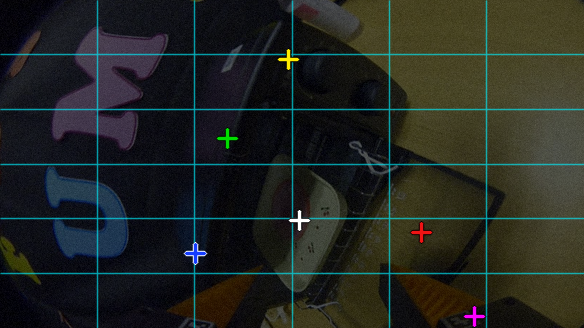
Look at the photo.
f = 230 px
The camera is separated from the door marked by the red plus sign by 21.0 centimetres.
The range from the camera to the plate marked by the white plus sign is 26.1 centimetres.
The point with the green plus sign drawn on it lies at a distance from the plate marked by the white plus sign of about 15.4 centimetres.
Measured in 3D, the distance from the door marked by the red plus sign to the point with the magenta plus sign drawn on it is 17.7 centimetres.
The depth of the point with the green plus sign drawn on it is 15.0 centimetres.
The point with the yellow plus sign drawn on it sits 14.5 centimetres from the camera.
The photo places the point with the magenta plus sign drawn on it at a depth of 4.7 centimetres.
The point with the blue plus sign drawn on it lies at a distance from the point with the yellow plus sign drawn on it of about 20.4 centimetres.
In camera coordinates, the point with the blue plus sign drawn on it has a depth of 19.2 centimetres.
